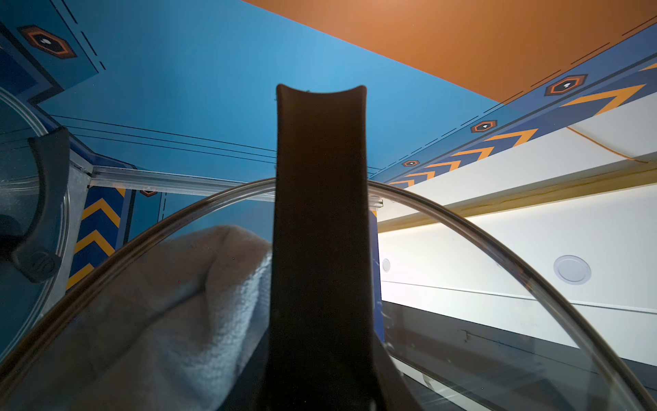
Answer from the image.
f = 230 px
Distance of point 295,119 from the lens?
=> ~3.7 inches
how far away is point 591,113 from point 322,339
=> ~25.3 inches
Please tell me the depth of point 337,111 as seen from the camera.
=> ~3.8 inches
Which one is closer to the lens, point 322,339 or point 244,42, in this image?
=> point 322,339
